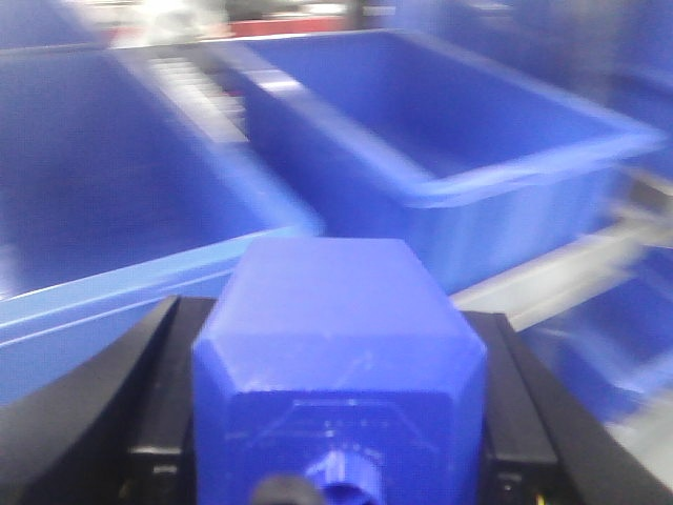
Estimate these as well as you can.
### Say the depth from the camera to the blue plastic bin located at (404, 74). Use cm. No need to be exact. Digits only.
92

